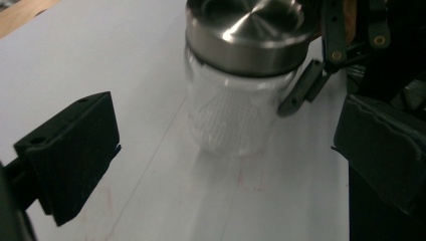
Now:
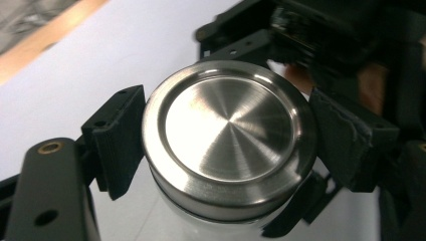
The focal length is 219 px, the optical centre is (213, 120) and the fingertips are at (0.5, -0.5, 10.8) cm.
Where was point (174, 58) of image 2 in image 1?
[171, 25]
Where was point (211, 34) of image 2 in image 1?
out of view
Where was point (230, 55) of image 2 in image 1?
out of view
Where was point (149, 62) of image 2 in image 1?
[146, 28]
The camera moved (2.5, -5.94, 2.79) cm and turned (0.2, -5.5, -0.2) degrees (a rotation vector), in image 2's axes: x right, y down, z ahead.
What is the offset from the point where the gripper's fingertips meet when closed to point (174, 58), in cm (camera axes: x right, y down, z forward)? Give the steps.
In image 1: (171, 25)
Lens distortion: small
Without the rotation = (171, 25) rotated by (-0.2, 5.5, 0.2) degrees = (193, 27)
Shift in y = 27 - 58 = -31 px
Pixels from centre = 27 - 120 = -93 px
Depth = (focal length * move down - pixels from centre * move ahead) / shift = (219 * (-5.94) - (-93) * 2.79) / (-31) = (-1300.86 - (-259.47)) / (-31) = -1041.39 / (-31) = 33.6 cm
Right of the camera = (x - centre x) * depth / focal length = (174 - 213) * 33.6 / 219 = -6.0 cm
Down from the camera = (y - centre y) * depth / focal length = (58 - 120) * 33.6 / 219 = -9.5 cm
From the fingertips = (right, down, depth) - fingertips = (-6.0, -9.5, 33.6) - (0.5, -0.5, 10.8) = (-6.5, -9.0, 22.8) cm
Would the fingertips close on that exact spot? no
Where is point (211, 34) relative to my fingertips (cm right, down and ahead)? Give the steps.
In image 1: out of view, so can't triangulate
Depth by eye: about 13.6 cm
Right of the camera = (x - centre x) * depth / focal length = (211 - 213) * 13.6 / 219 = -0.1 cm
Down from the camera = (y - centre y) * depth / focal length = (34 - 120) * 13.6 / 219 = -5.3 cm
From the fingertips = (right, down, depth) - fingertips = (-0.1, -5.3, 13.6) - (0.5, -0.5, 10.8) = (-0.6, -4.8, 2.8) cm
Would the fingertips close on that exact spot? no
